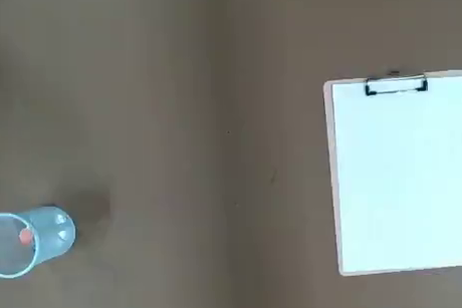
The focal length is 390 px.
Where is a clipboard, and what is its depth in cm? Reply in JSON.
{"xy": [403, 174], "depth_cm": 61.5}
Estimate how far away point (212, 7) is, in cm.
60.0
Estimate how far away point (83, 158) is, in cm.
61.4
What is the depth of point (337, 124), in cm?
61.0
